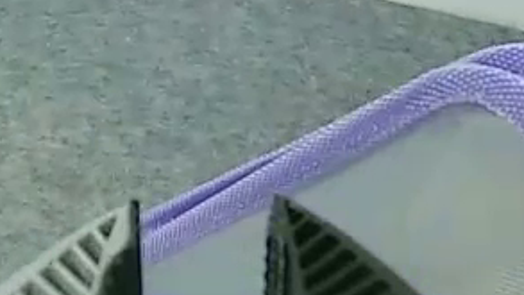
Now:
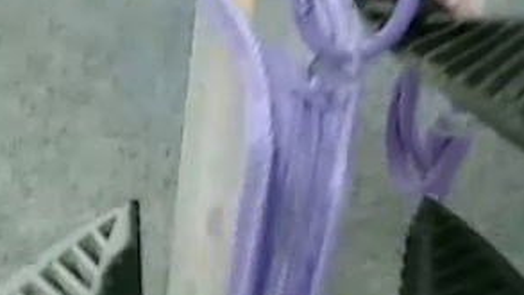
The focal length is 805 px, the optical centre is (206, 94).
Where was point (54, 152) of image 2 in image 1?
[146, 192]
